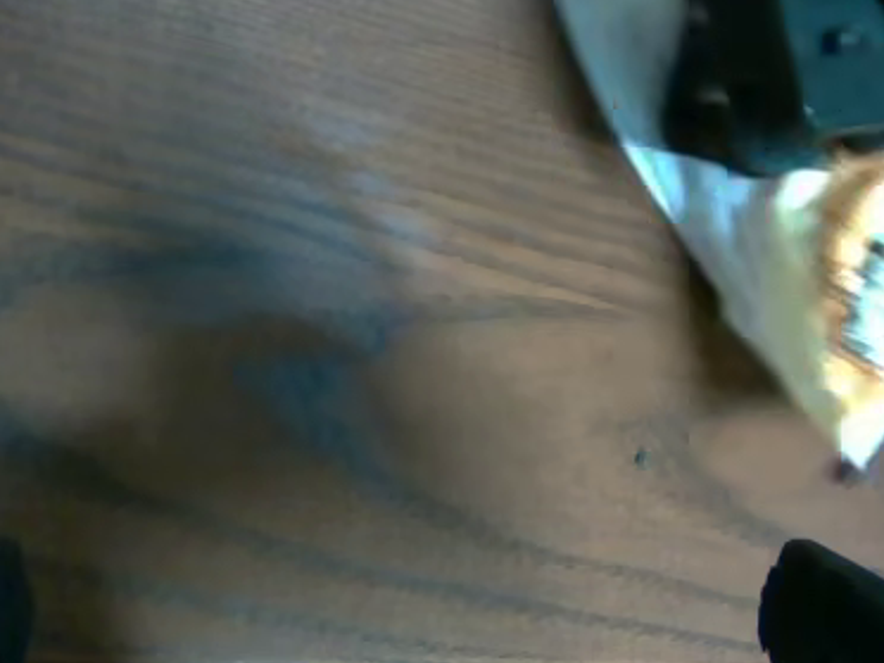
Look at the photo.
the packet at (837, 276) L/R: right
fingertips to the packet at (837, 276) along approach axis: 11.5 centimeters
